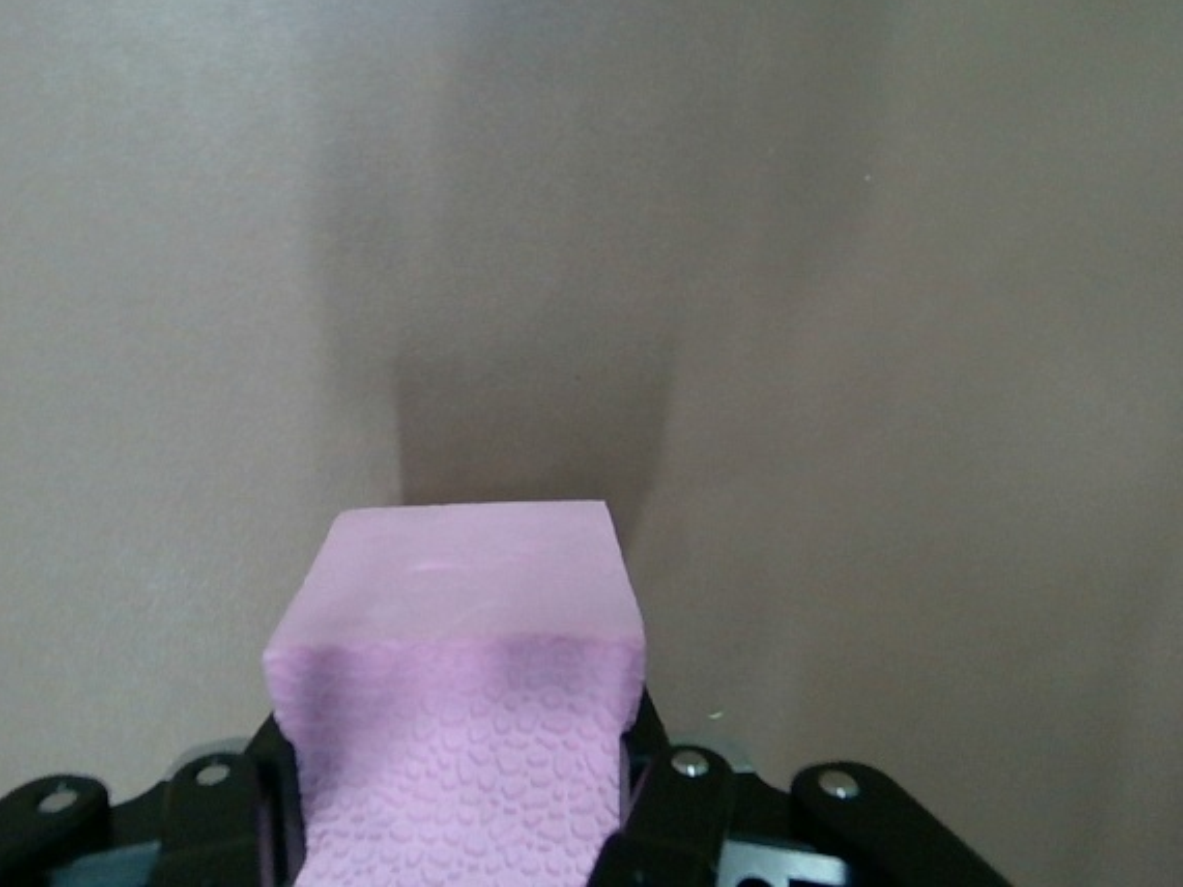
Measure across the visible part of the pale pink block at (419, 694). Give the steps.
Real span ≈ 5.6 cm
Opposite edges: (272, 694), (639, 694)
Span in the image = 639 − 272 = 367 px
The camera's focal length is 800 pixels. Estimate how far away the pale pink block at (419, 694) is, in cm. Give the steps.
Depth = focal length × real span / span in the image = 800 × 5.6 / 367 = 12.2 cm
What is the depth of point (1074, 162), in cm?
23.2
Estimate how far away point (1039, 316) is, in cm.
24.0
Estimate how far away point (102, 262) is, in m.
0.198
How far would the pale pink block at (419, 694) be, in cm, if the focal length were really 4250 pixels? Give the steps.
Depth = focal length × real span / span in the image = 4250 × 5.6 / 367 = 64.9 cm
